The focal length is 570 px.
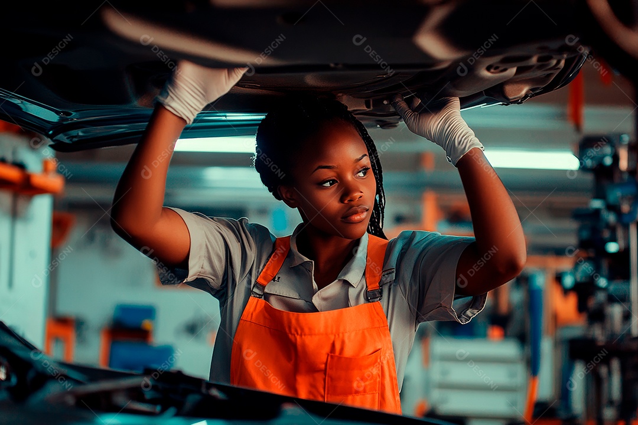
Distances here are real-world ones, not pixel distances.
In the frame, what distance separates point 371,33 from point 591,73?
415 centimetres

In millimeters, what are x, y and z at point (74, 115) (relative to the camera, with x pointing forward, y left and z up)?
(1113, 479, 189)

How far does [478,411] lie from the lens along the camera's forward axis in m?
5.48

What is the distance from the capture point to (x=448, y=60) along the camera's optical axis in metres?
0.86

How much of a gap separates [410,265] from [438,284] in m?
0.08

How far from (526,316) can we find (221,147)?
437cm

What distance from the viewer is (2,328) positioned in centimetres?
99

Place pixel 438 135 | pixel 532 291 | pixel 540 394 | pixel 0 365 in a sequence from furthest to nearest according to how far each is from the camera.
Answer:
pixel 540 394
pixel 532 291
pixel 438 135
pixel 0 365

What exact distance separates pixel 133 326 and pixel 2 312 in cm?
475

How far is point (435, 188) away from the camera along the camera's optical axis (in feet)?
20.8

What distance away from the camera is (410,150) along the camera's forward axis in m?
5.22

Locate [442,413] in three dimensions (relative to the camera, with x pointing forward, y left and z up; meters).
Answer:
(5.37, -1.17, -1.90)

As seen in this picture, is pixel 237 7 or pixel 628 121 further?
pixel 628 121

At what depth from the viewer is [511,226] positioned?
3.41 ft

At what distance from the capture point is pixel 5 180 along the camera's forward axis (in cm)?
244

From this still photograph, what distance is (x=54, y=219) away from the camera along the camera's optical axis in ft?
19.2

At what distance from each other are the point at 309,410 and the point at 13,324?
233cm

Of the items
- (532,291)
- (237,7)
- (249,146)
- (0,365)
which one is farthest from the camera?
(532,291)

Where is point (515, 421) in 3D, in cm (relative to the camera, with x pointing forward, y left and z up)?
(513, -177, -189)

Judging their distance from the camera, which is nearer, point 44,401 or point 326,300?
point 44,401

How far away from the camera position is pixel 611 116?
4.87 metres

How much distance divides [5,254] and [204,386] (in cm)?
212
